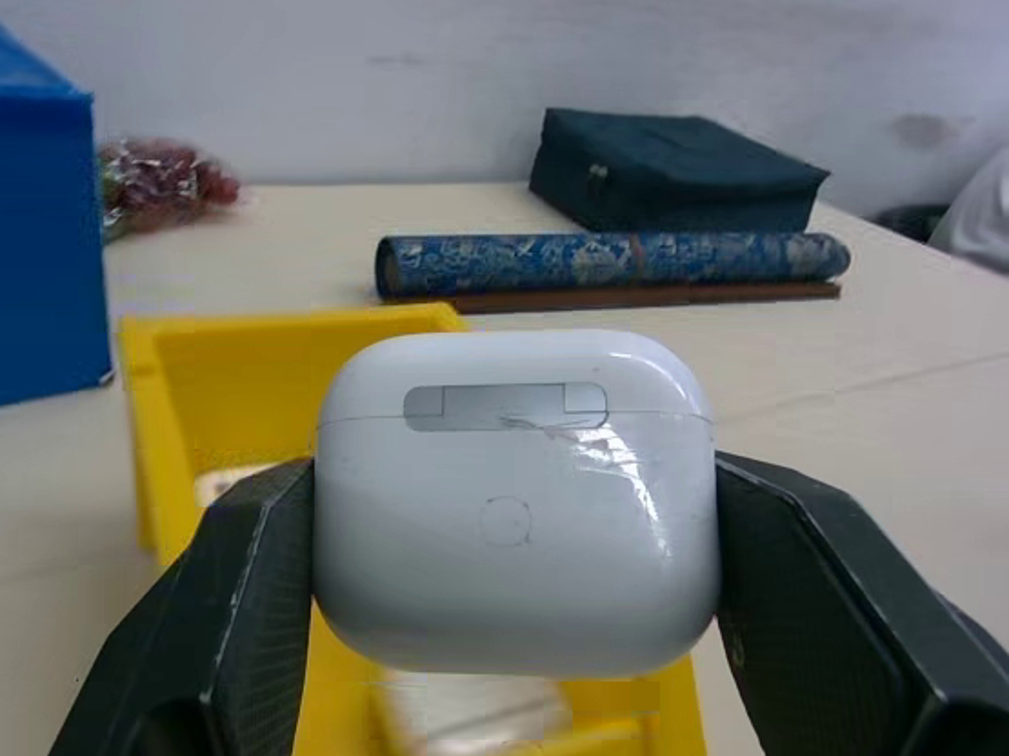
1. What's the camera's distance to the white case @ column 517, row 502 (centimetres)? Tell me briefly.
The camera sees the white case @ column 517, row 502 at a depth of 8.8 centimetres.
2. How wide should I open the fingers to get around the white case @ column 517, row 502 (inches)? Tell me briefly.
In reality, the white case @ column 517, row 502 is 2.0 inches wide.
